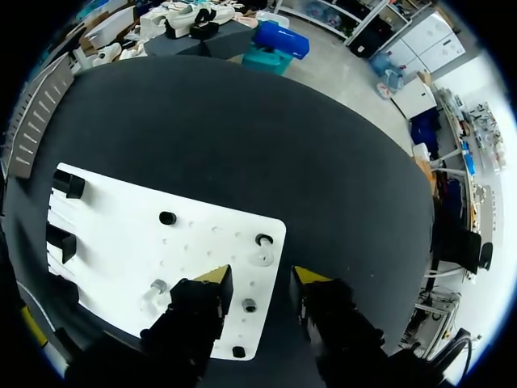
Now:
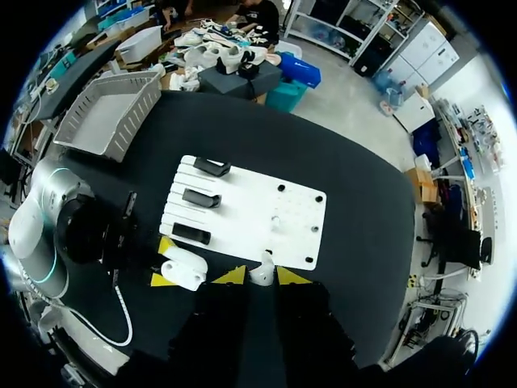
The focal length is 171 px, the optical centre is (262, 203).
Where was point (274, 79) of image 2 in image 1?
[240, 39]
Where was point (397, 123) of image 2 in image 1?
[394, 107]
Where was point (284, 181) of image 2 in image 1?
[178, 200]
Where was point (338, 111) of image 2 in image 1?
[329, 89]
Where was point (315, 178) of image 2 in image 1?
[262, 185]
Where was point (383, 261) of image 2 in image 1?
[382, 316]
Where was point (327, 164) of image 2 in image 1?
[296, 152]
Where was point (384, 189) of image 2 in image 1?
[400, 200]
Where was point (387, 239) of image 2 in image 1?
[394, 283]
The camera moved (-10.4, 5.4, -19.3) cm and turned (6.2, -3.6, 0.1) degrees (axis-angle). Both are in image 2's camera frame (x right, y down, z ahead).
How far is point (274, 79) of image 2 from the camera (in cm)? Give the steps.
Same point in image 1: (240, 39)
Lens distortion: too large to triangulate
Estimated depth ≈ 62.4 cm
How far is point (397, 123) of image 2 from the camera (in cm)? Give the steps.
Same point in image 1: (394, 107)
Lens distortion: too large to triangulate
Estimated depth ≈ 173.0 cm
